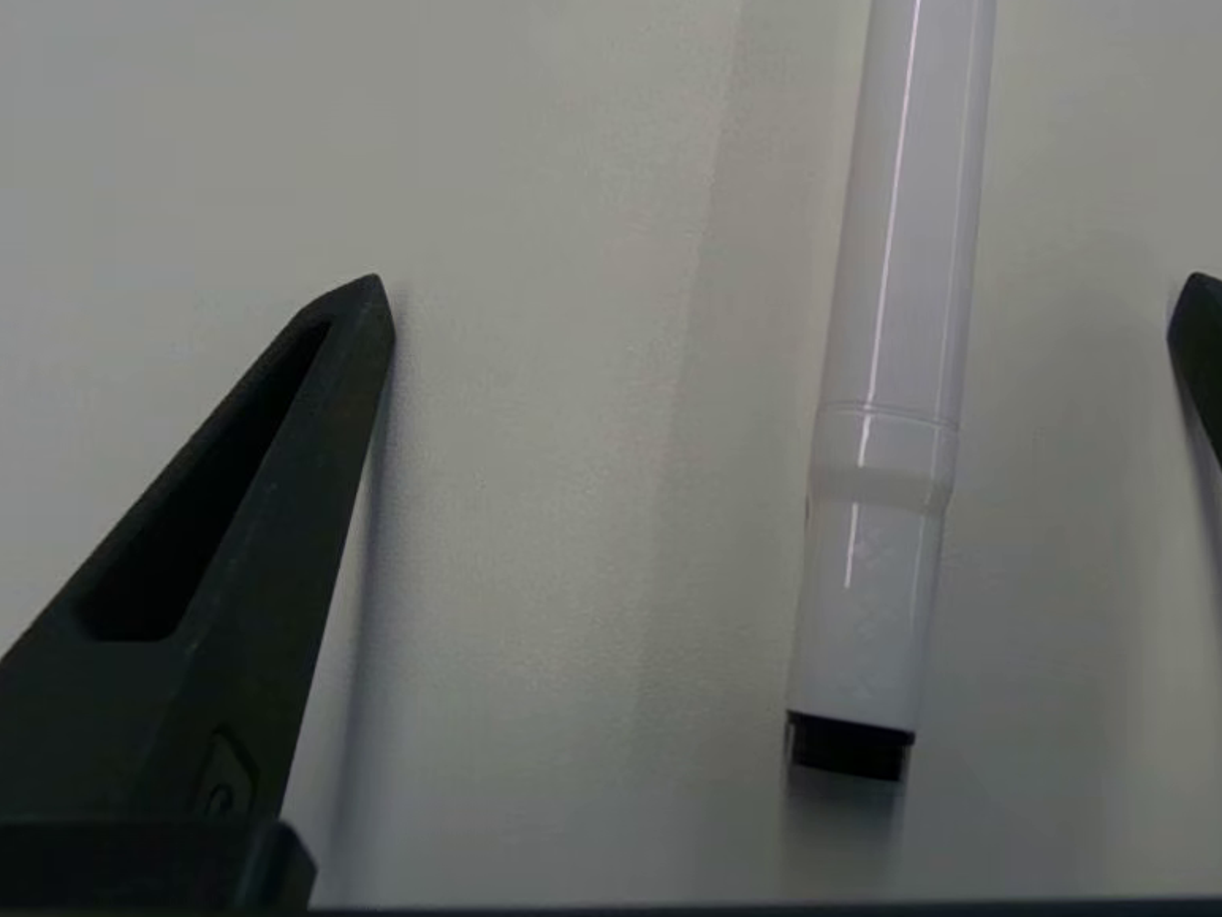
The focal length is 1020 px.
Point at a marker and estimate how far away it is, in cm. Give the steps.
Location: (907, 260)
Edges: (836, 269), (971, 285)
Size in pixels = sqrt((971 - 836)^2 + (285 - 269)^2) = 136 px
Actual size: about 1.7 cm
Depth = focal length * actual size / size in pixels = 1020 * 1.7 / 136 = 12.8 cm
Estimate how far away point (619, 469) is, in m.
0.127
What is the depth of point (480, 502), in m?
0.126
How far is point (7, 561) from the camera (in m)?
0.126
